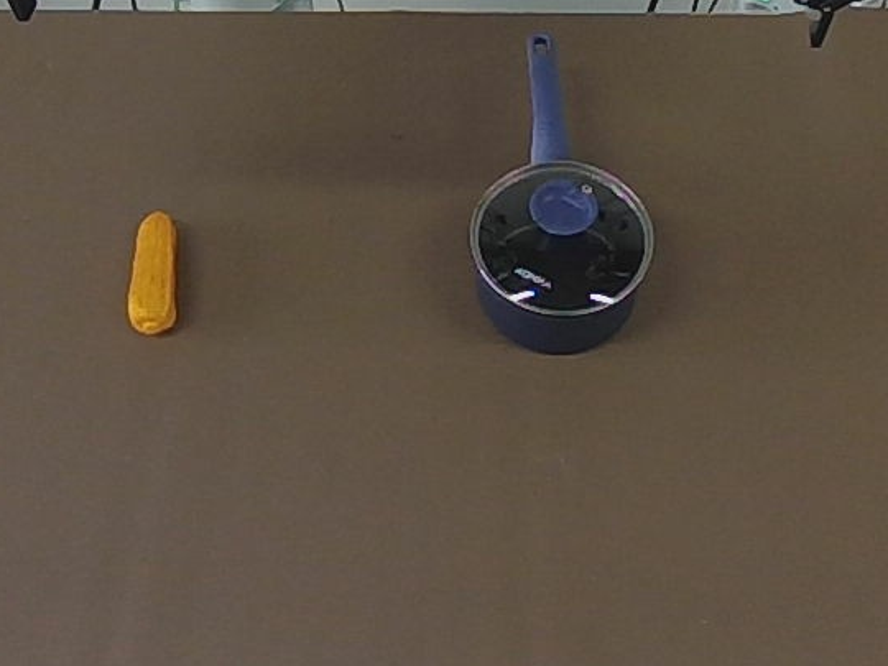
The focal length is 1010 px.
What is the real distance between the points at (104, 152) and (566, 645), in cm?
70.3
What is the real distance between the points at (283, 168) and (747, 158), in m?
0.510
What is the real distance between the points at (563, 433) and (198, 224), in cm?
43.7
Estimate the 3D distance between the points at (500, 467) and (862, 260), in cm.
43.2
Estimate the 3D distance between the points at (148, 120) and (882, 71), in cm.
84.6
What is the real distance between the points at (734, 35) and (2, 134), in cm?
85.2
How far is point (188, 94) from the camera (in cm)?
116.3
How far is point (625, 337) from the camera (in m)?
0.977
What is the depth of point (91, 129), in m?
1.130
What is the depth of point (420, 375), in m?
0.955
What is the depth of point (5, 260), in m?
1.021
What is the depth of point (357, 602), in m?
0.832
